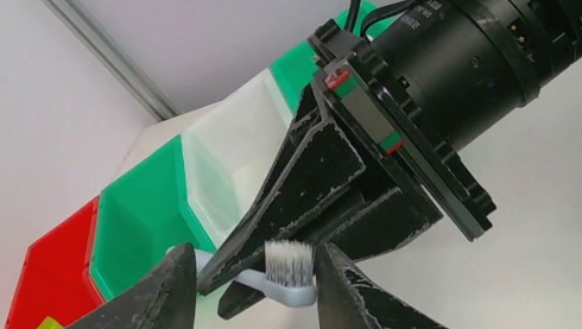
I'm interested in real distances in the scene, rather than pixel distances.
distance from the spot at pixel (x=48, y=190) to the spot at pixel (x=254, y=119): 348 mm
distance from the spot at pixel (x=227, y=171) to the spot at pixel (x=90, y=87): 346 mm
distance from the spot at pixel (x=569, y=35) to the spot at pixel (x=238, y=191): 420 mm
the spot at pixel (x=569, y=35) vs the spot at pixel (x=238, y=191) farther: the spot at pixel (x=238, y=191)
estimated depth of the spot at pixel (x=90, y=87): 796 mm
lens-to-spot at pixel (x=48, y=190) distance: 709 mm
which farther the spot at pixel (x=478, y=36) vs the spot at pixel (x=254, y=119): the spot at pixel (x=254, y=119)
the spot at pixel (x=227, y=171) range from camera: 587 mm
